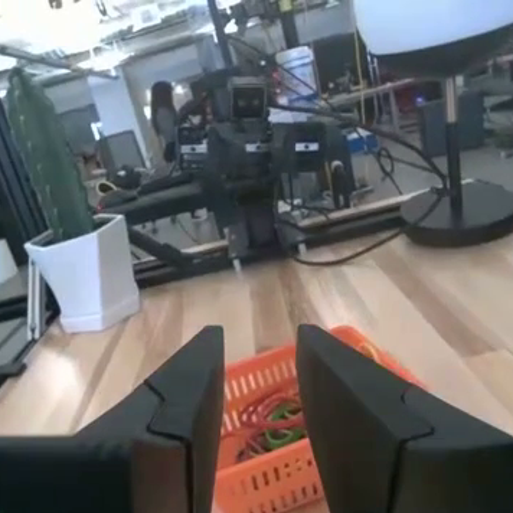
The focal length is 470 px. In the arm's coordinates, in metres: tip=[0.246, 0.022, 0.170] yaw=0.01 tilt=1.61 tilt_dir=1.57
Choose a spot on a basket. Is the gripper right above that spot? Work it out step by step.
Basket: pixel (267, 484)
Spot straight below the gripper: below the picture
Offset right in the picture ≈ -0.016 m
Offset up in the picture ≈ 0.119 m
Picture right, in the arm's axes = (cos(yaw), sin(yaw)) = (cos(0.01), sin(0.01)) = (1.000, 0.010)
Picture up, in the arm's axes = (-sin(yaw), cos(yaw)) = (-0.010, 1.000)
Move = offset right · picture right + offset up · picture up = -0.016 · (1.000, 0.010) + 0.119 · (-0.010, 1.000) = (-0.017, 0.119) m
New position = tip + move = (0.246, 0.022) + (-0.017, 0.119) = (0.229, 0.141) m
Length of the move = √((-0.017)² + 0.119²) = 0.120 m
Lined up (within 0.02 m)? 0.120 ≥ 0.02, so no
